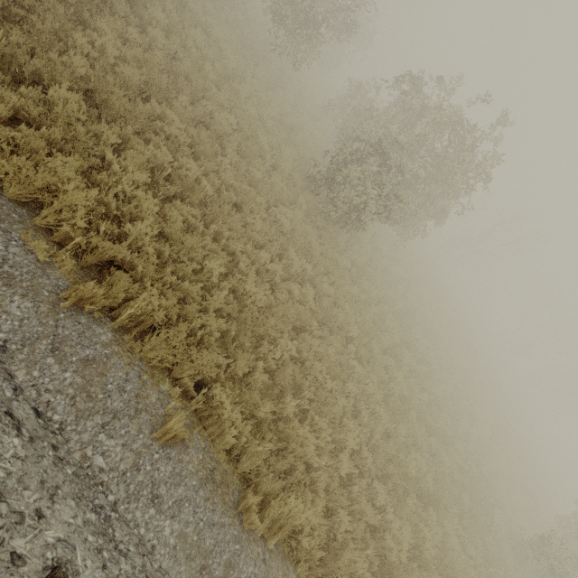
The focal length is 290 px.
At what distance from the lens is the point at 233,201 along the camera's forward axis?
790 cm

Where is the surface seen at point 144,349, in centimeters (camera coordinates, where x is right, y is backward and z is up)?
(-207, -416, -86)

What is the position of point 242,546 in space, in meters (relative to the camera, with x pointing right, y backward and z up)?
(-0.61, -3.77, -3.36)

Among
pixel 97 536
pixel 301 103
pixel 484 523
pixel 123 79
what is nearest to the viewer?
pixel 97 536

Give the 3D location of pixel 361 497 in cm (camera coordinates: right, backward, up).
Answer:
(159, -633, -456)

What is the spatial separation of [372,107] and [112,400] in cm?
1990

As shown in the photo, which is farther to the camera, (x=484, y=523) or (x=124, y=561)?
(x=484, y=523)

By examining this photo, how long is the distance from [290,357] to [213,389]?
261 centimetres

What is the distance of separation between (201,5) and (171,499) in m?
17.5

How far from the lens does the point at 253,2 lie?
2017 centimetres

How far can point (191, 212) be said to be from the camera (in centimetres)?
626

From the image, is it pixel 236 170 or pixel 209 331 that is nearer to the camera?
pixel 209 331

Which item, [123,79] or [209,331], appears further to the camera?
[123,79]

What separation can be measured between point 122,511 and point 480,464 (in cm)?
1545

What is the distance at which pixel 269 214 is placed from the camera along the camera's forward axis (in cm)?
918

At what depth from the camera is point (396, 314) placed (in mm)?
13547

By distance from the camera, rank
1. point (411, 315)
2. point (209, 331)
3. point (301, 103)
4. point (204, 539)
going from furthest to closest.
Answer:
point (301, 103) → point (411, 315) → point (209, 331) → point (204, 539)

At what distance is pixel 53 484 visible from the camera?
8.71ft

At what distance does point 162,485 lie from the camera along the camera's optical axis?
338 centimetres

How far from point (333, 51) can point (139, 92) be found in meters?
31.4

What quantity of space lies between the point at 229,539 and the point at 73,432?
2.36m

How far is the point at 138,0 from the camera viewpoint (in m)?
8.14

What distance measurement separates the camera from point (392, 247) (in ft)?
62.5
